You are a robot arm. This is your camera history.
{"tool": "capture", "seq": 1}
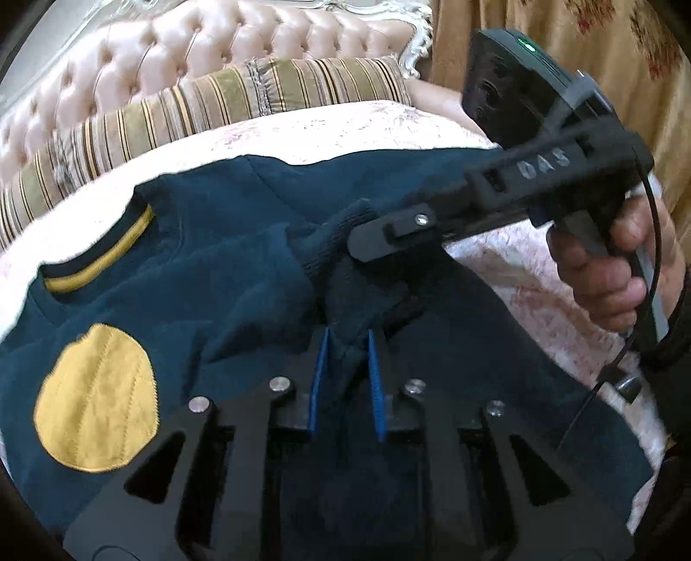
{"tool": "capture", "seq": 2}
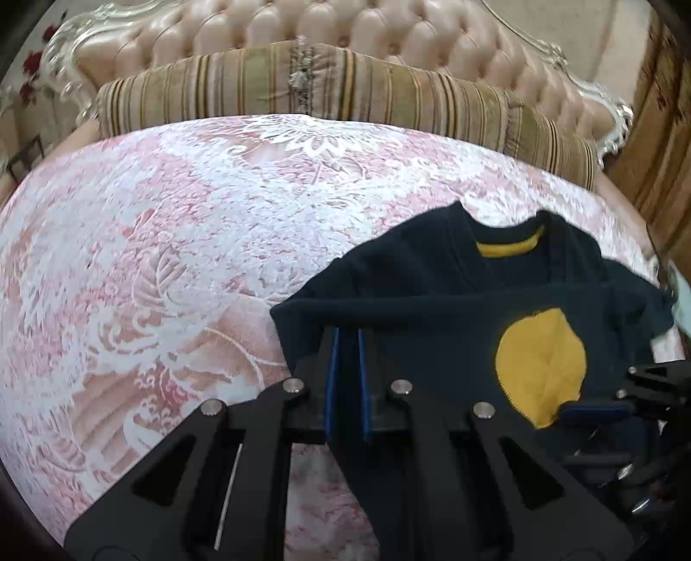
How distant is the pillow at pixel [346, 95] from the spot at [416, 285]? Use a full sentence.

The spot at [416, 285] and the pillow at pixel [346, 95] are 47.3 centimeters apart.

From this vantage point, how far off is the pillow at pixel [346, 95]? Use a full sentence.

The z-distance from the camera to the pillow at pixel [346, 95] is 45.0 centimeters.

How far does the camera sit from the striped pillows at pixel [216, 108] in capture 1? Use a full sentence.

From the look of it, the striped pillows at pixel [216, 108] in capture 1 is 45.7 centimeters from the camera.

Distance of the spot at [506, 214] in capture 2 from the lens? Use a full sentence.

The spot at [506, 214] in capture 2 has a depth from the camera of 23.9 centimeters.

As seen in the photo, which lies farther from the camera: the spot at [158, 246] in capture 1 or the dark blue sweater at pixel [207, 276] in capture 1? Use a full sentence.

Of the spot at [158, 246] in capture 1 and the dark blue sweater at pixel [207, 276] in capture 1, the one with the larger depth is the spot at [158, 246] in capture 1.

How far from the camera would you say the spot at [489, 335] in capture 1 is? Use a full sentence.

The camera's distance to the spot at [489, 335] in capture 1 comes out to 12.5 centimeters.

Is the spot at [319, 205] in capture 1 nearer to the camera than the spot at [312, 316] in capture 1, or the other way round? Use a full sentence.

Of the spot at [312, 316] in capture 1 and the spot at [319, 205] in capture 1, nearest the camera position is the spot at [312, 316] in capture 1.

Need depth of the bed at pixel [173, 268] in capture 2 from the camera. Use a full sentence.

The depth of the bed at pixel [173, 268] in capture 2 is 14.4 centimeters.

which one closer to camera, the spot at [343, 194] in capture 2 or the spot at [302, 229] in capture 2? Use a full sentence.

Comparing the spot at [343, 194] in capture 2 with the spot at [302, 229] in capture 2, the nearer to the camera is the spot at [302, 229] in capture 2.

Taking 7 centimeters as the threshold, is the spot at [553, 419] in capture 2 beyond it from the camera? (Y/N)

Y

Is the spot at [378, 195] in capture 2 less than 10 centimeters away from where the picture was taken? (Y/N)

N

